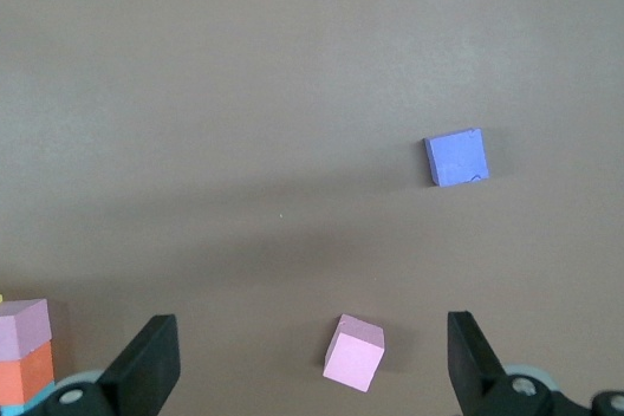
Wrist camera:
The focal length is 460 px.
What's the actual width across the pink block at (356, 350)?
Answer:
Around 6.2 cm
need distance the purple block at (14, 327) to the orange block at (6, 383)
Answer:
Around 7.5 cm
